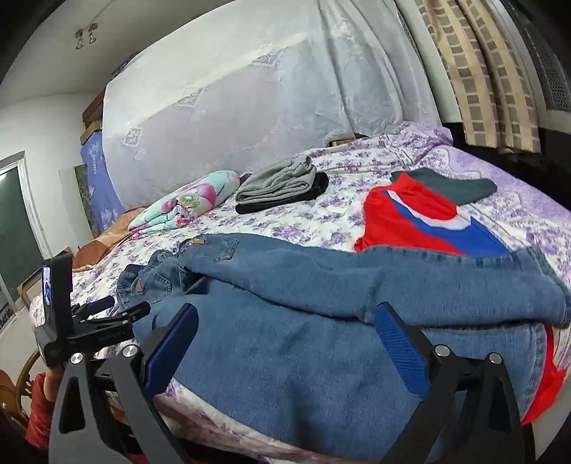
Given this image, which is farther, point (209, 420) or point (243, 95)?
point (243, 95)

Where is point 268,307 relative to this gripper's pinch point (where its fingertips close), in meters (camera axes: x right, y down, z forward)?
(-0.020, 0.027, 0.082)

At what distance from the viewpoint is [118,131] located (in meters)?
0.947

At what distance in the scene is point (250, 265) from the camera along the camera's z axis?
0.855 ft

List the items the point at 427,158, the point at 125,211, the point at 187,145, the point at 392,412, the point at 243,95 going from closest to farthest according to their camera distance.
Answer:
the point at 392,412 < the point at 427,158 < the point at 243,95 < the point at 187,145 < the point at 125,211

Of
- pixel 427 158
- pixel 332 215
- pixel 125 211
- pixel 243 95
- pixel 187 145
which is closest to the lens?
pixel 332 215

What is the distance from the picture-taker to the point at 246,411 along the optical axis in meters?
0.134

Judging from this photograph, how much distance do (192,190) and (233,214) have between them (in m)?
0.235

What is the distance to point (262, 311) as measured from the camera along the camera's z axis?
208 millimetres

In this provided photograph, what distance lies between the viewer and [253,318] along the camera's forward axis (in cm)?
20.1

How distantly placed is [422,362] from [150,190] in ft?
4.713

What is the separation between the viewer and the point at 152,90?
862 mm

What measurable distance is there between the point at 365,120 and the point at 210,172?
798mm

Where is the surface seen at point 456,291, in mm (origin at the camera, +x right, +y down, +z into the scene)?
(145, 41, 143)

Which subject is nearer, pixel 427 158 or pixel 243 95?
pixel 427 158

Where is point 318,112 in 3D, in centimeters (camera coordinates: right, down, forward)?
(13.3, -55.0, 80.6)

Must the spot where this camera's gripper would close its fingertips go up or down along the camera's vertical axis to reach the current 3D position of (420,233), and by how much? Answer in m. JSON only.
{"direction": "up", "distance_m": 0.050}

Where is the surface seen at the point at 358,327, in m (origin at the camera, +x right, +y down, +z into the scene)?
(0.058, 0.069, 0.164)

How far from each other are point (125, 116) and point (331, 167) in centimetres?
129.3

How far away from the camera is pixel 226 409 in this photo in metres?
0.139

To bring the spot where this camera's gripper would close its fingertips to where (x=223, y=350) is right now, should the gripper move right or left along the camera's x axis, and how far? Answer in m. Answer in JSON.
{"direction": "left", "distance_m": 0.059}

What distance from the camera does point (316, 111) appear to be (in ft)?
2.643

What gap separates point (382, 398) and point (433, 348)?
7.7cm

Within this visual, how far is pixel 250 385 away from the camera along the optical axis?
0.490 feet

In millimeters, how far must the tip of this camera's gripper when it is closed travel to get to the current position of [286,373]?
68

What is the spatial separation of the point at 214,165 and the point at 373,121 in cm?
79.1
